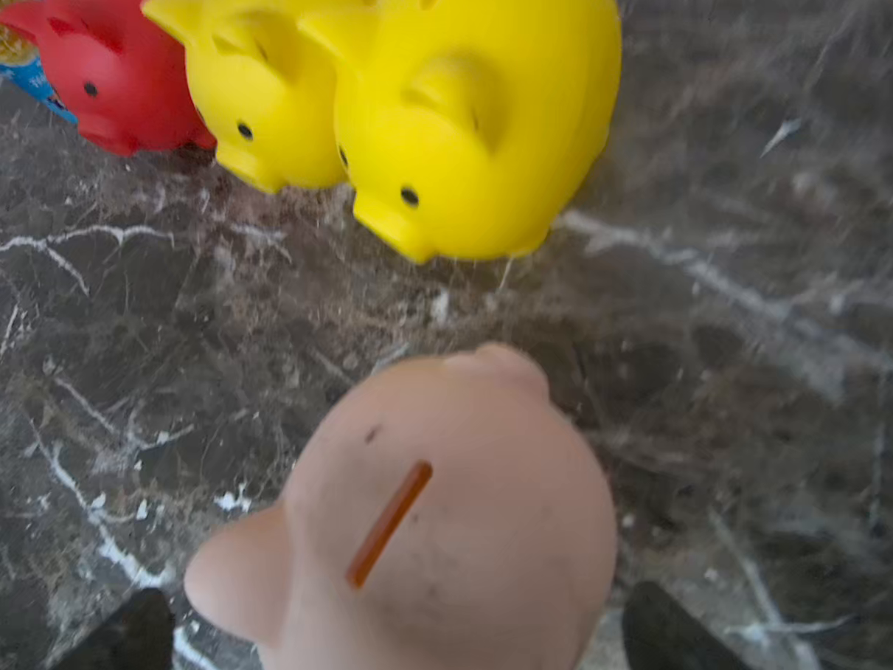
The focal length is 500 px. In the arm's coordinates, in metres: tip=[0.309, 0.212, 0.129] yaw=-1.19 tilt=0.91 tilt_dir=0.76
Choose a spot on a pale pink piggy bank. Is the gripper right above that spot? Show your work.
Pale pink piggy bank: at (446, 487)
Spot straight below the gripper: (437, 603)
Offset right in the image: about 0.002 m
Offset up in the image: about 0.024 m
Image right, in the arm's axes = (cos(yaw), sin(yaw)) = (cos(-1.19), sin(-1.19)) = (0.372, -0.928)
Image up, in the arm's axes = (-sin(yaw), cos(yaw)) = (0.928, 0.372)
Move = offset right * image right + offset up * image up = 0.002 * (0.372, -0.928) + 0.024 * (0.928, 0.372) = (0.023, 0.007) m
New position = tip + move = (0.309, 0.212) + (0.023, 0.007) = (0.332, 0.219) m
Length of the move = sqrt(0.023^2 + 0.007^2) = 0.024 m
Lined up (within 0.02 m)? 0.024 >= 0.02, so no
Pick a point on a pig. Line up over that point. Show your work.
Pig: at (112, 66)
Spot straight below the gripper: (437, 603)
Offset right in the image: about -0.192 m
Offset up in the image: about 0.239 m
Image right, in the arm's axes = (cos(yaw), sin(yaw)) = (cos(-1.19), sin(-1.19)) = (0.372, -0.928)
Image up, in the arm's axes = (-sin(yaw), cos(yaw)) = (0.928, 0.372)
Move = offset right * image right + offset up * image up = -0.192 * (0.372, -0.928) + 0.239 * (0.928, 0.372) = (0.150, 0.267) m
New position = tip + move = (0.309, 0.212) + (0.150, 0.267) = (0.459, 0.479) m
Length of the move = sqrt(0.150^2 + 0.267^2) = 0.306 m
Already lined up (within 0.02 m)? 0.306 >= 0.02, so no
